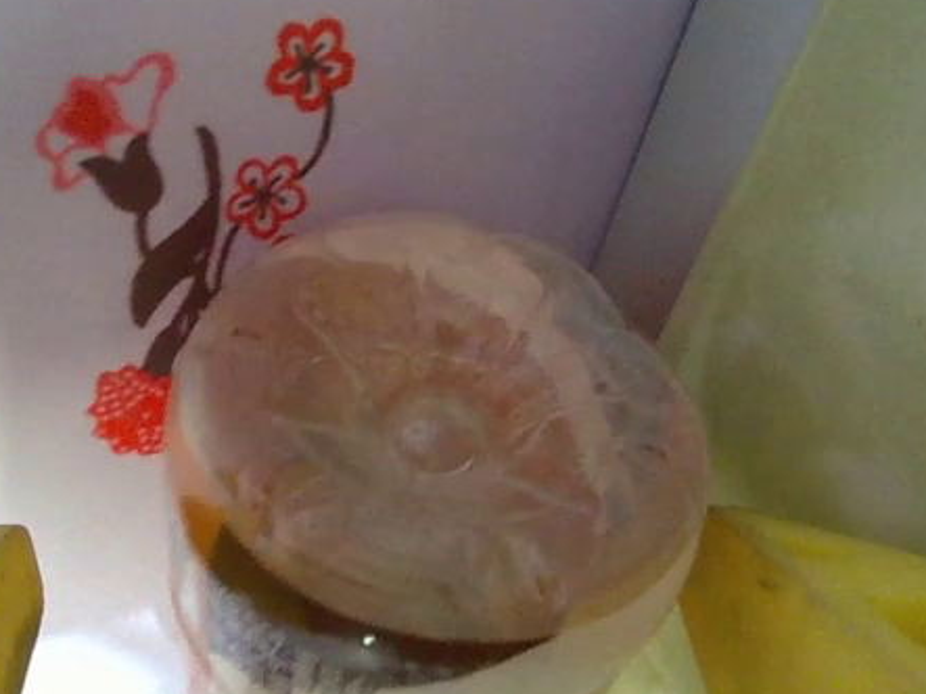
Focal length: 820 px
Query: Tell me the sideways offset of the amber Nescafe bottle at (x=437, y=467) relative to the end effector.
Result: Approximately 0.7 centimetres to the right.
